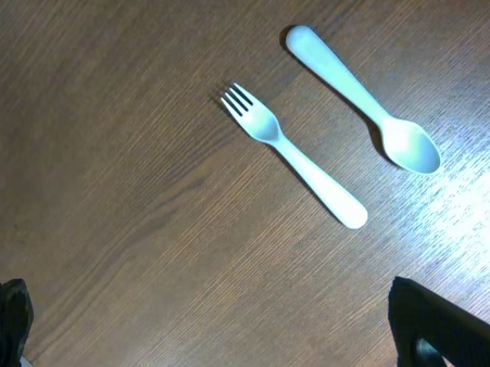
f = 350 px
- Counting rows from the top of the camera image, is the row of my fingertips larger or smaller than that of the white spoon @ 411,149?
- larger
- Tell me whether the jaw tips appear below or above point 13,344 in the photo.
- above
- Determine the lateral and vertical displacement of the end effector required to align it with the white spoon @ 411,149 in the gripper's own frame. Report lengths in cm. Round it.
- right by 17 cm and down by 3 cm
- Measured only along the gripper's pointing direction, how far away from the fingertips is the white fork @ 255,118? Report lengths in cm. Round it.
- 21 cm
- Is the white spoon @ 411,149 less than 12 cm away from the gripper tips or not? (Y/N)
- N
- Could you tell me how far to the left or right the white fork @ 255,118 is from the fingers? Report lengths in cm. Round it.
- right by 4 cm
